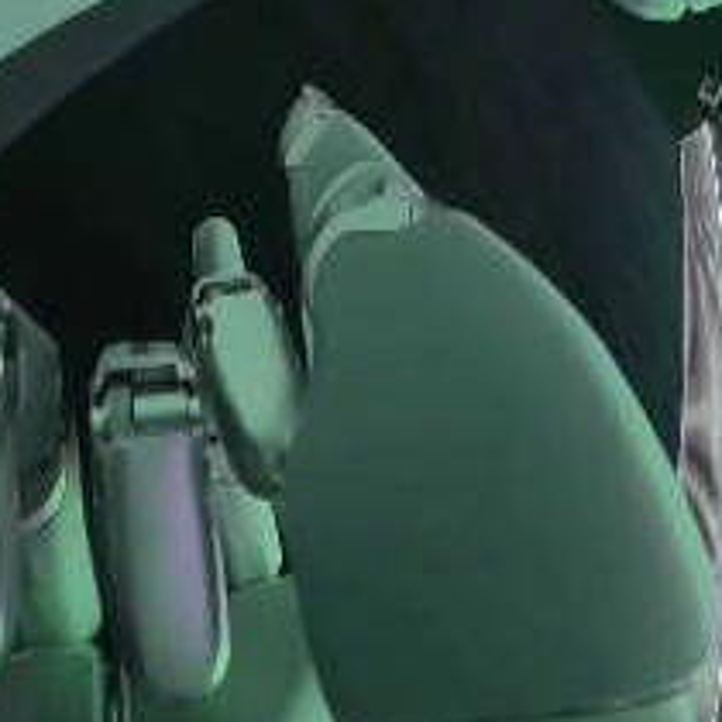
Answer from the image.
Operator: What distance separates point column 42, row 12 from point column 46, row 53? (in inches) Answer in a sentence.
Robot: Going straight from point column 42, row 12 to point column 46, row 53 covers 2.0 in.
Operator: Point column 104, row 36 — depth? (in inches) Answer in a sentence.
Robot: Relative to the camera, point column 104, row 36 sits at a depth of 10.3 in.
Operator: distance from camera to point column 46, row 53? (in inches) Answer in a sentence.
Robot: The z-distance from the camera to point column 46, row 53 is 8.6 in.
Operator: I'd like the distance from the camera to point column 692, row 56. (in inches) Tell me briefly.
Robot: The depth of point column 692, row 56 is 78.4 in.
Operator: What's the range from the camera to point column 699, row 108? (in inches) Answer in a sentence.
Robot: The photo places point column 699, row 108 at a depth of 84.1 in.
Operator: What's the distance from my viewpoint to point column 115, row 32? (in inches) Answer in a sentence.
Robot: The distance between the lens and point column 115, row 32 is 10.5 in.
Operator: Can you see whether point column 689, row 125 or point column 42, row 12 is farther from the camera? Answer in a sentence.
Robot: Of point column 689, row 125 and point column 42, row 12, the more distant from the viewpoint is point column 689, row 125.
